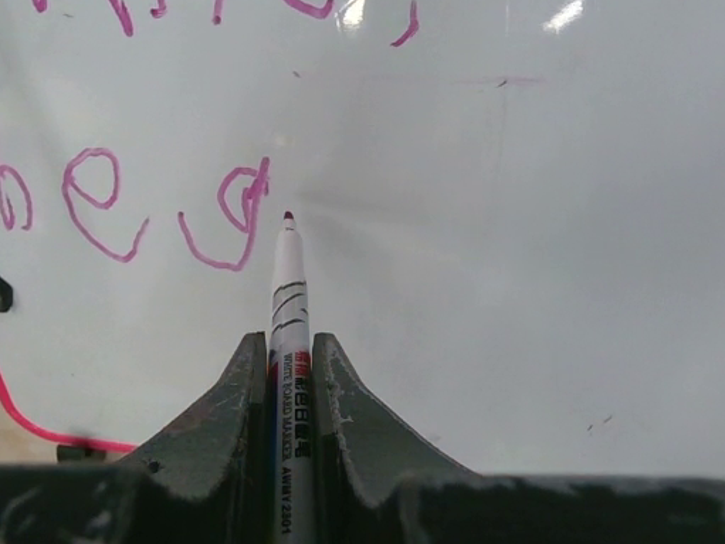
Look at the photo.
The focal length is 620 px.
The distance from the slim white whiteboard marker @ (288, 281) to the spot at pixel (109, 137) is 3.7 inches.
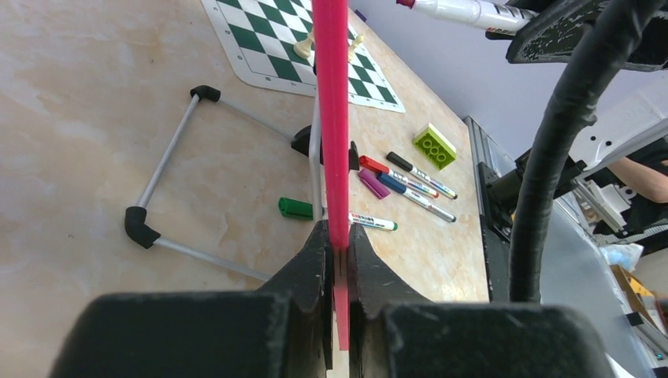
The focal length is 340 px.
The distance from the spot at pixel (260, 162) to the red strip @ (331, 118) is 9.0 inches.
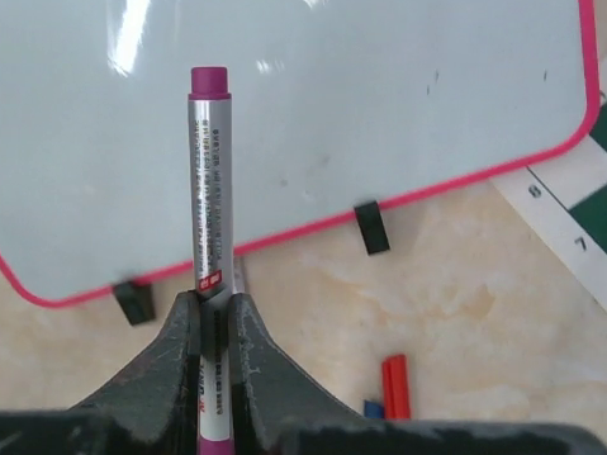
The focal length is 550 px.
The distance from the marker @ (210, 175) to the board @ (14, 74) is 7.6 inches.
